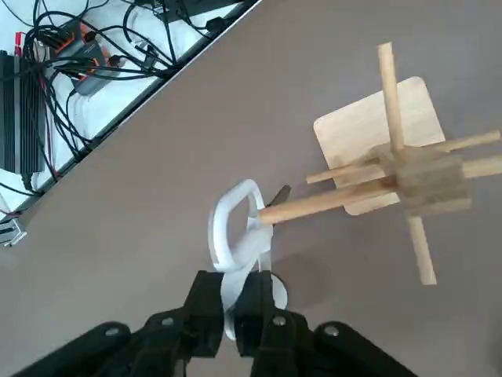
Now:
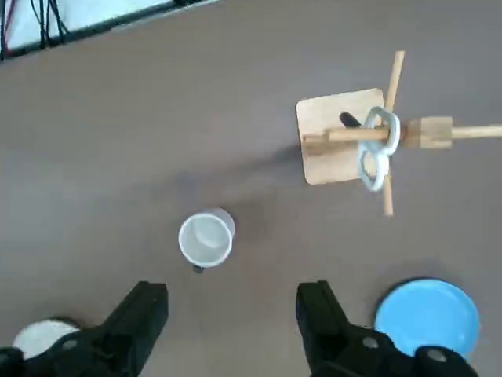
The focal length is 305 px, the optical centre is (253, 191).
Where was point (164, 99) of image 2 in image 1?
[178, 174]
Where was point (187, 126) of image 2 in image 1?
[206, 193]
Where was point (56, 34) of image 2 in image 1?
[83, 147]
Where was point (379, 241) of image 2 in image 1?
[475, 268]
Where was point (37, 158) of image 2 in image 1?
[98, 258]
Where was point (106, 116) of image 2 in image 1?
[136, 205]
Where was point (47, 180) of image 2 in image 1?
[110, 275]
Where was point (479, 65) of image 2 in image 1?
out of view
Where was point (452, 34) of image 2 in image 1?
out of view
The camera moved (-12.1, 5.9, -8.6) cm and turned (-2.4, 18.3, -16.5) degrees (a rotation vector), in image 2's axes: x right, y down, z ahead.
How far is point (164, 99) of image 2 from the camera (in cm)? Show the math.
Match in image 1: (178, 174)
Lens distortion: small
Without the rotation = (178, 174) rotated by (2.4, -18.3, 16.5) degrees = (74, 119)
Shift in x = 74 - 164 = -90 px
Pixels from centre = 74 - 253 = -179 px
Depth = (focal length * move right - pixels from centre * move ahead) / shift = (305 * (-12.1) - (-179) * (-8.6)) / (-90) = (-3690.5 - 1539.4) / (-90) = -5229.9 / (-90) = 58.1 cm
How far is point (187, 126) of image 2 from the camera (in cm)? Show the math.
Match in image 1: (206, 193)
Lens distortion: small
Without the rotation = (206, 193) rotated by (2.4, -18.3, 16.5) degrees = (102, 150)
Shift in x = 102 - 187 = -85 px
Pixels from centre = 102 - 253 = -151 px
Depth = (focal length * move right - pixels from centre * move ahead) / shift = (305 * (-12.1) - (-151) * (-8.6)) / (-85) = (-3690.5 - 1298.6) / (-85) = -4989.1 / (-85) = 58.7 cm
